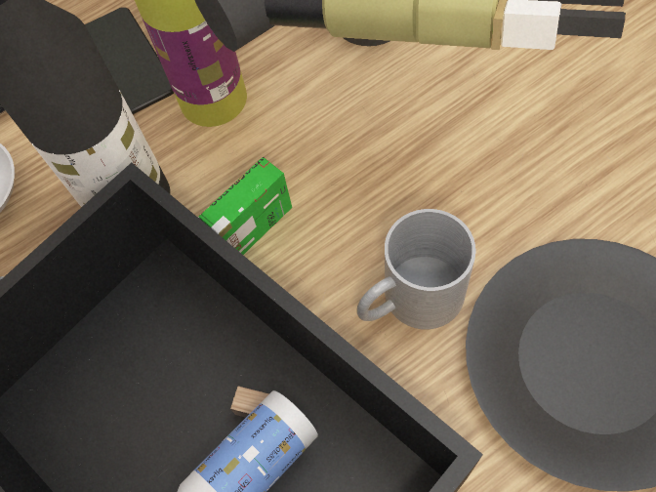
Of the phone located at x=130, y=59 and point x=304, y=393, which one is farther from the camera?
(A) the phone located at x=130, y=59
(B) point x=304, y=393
(A) the phone located at x=130, y=59

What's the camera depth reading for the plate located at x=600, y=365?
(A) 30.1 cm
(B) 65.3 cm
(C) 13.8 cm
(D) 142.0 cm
(B) 65.3 cm

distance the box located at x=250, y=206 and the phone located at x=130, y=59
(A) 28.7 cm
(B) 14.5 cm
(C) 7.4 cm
(A) 28.7 cm

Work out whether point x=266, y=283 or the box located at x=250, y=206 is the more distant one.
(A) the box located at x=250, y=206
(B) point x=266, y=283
(A) the box located at x=250, y=206

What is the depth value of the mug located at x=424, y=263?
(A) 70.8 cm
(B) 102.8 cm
(A) 70.8 cm

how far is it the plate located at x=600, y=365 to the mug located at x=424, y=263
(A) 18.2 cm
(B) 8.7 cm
(A) 18.2 cm

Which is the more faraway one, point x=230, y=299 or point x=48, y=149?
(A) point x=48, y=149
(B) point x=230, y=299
(B) point x=230, y=299

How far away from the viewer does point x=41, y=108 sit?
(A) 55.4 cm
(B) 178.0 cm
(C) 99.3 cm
(A) 55.4 cm

